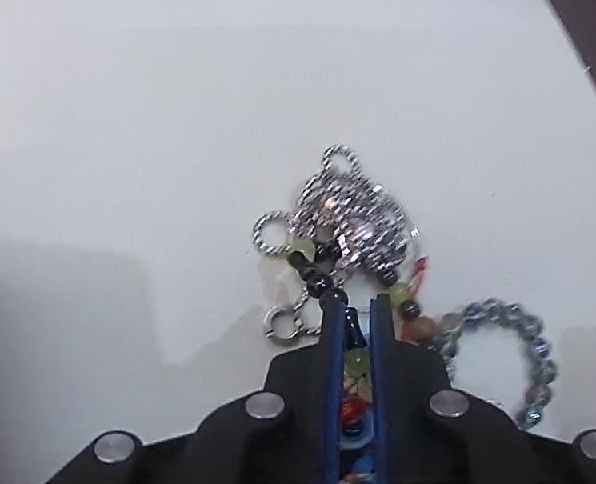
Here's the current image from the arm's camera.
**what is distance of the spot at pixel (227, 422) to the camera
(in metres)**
0.078 meters.

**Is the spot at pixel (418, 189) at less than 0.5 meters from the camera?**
Yes.

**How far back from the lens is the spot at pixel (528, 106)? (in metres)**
0.226 meters.

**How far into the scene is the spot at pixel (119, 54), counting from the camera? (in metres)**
0.181 meters.

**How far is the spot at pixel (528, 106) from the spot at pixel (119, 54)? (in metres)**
0.198 meters.

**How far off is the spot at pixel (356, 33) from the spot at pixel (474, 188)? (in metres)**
0.091 meters.

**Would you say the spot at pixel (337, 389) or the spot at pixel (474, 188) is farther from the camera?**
The spot at pixel (474, 188).

